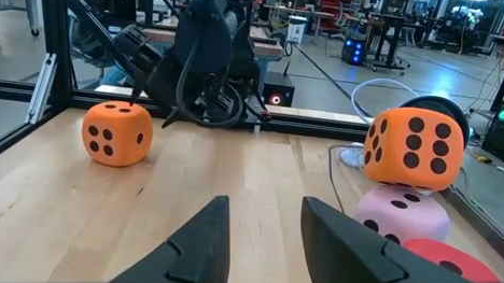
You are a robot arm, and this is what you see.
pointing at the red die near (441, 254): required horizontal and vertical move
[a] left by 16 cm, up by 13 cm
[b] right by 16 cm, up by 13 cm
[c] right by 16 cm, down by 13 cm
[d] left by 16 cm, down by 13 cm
c
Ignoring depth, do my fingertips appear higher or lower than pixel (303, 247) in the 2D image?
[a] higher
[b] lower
a
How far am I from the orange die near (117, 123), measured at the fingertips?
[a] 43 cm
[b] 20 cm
a
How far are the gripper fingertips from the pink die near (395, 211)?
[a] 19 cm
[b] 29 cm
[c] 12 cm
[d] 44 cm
b
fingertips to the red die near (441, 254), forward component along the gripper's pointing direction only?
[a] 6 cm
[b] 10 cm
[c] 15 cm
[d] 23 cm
c
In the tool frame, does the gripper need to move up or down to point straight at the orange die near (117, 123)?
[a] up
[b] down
b
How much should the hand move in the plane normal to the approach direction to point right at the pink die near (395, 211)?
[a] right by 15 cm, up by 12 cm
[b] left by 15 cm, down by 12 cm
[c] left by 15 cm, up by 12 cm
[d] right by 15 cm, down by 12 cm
d
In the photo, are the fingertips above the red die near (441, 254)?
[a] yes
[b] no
a
